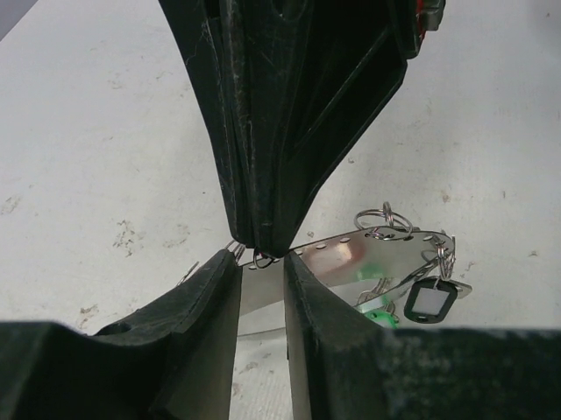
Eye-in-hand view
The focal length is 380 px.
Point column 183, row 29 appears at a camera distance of 10.0 centimetres.
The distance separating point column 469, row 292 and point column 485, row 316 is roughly 1.7 centimetres.
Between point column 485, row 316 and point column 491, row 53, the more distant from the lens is point column 491, row 53.
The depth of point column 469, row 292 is 25.4 centimetres.
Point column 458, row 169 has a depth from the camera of 30.9 centimetres.
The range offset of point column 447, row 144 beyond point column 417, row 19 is 20.5 centimetres.
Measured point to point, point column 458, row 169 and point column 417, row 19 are 21.8 centimetres apart.
